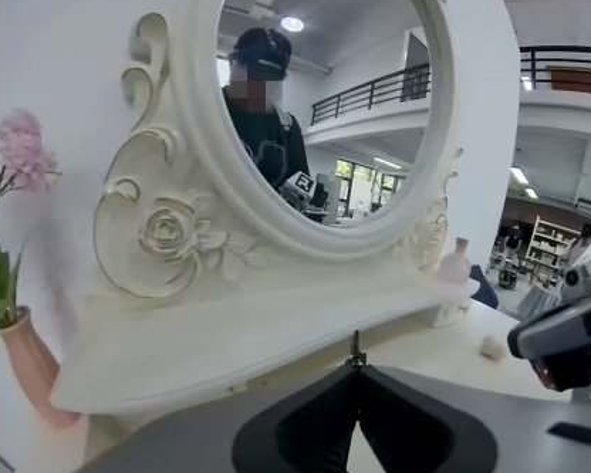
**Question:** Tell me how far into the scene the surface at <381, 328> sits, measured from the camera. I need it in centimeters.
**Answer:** Approximately 37.5cm.

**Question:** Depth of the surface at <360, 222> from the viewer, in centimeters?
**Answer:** Approximately 38.8cm.

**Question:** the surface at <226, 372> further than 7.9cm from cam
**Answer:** Yes.

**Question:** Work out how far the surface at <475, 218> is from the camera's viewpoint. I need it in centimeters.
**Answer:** Approximately 58.6cm.

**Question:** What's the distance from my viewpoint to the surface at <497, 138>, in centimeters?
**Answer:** Approximately 56.4cm.

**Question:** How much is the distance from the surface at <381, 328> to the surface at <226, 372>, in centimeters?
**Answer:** Approximately 31.9cm.

